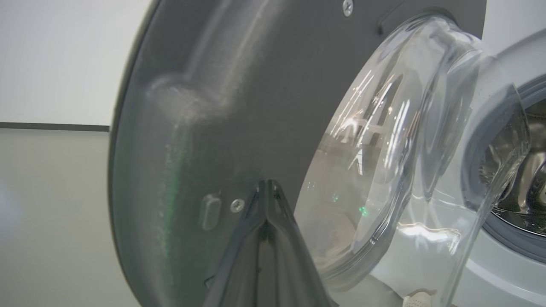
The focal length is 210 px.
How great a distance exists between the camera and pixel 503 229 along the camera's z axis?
0.36 m

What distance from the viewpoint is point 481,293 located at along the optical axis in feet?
1.28

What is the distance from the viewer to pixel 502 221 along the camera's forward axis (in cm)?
35.6

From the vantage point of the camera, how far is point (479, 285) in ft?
1.28

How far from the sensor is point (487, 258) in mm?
379
